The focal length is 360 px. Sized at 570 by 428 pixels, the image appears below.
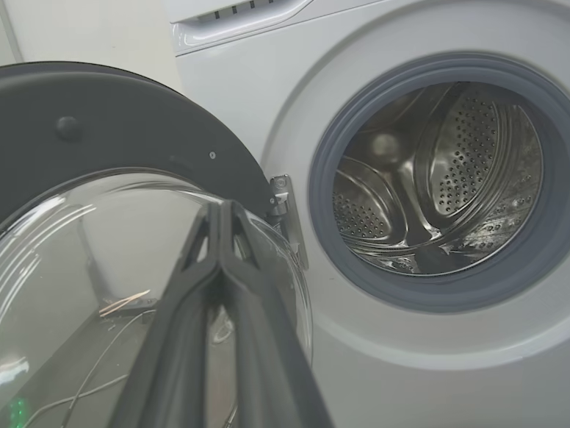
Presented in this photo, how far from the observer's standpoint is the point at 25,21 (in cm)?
92.8

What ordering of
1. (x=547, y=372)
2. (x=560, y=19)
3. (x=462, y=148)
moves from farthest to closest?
(x=462, y=148)
(x=547, y=372)
(x=560, y=19)

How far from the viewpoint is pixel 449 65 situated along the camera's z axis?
1.416 feet

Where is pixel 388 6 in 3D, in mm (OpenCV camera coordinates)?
(117, -233, 404)

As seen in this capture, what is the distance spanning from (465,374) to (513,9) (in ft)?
1.560

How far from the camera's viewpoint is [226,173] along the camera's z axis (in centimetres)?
37.2

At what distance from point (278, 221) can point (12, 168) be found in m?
0.303

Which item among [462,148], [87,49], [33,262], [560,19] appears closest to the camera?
[33,262]

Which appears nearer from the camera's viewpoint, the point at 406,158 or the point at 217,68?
the point at 217,68

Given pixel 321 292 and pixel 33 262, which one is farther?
pixel 321 292

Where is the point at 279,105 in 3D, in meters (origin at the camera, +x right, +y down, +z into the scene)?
(-0.007, -0.136, 0.447)

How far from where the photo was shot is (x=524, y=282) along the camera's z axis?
51.8cm

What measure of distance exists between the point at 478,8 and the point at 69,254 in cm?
47.8

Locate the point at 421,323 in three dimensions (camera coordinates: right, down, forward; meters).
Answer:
(0.193, 0.155, 0.552)

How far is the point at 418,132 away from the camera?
0.813 meters

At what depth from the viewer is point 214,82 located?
0.442m

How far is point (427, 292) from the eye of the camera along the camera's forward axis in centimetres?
54.4

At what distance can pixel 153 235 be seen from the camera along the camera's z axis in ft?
0.887

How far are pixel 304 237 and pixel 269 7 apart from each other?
0.302 meters

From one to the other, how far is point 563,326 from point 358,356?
27.2 centimetres

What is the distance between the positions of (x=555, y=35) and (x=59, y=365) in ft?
1.875

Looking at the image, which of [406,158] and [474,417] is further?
[406,158]

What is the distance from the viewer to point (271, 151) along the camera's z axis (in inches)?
19.11
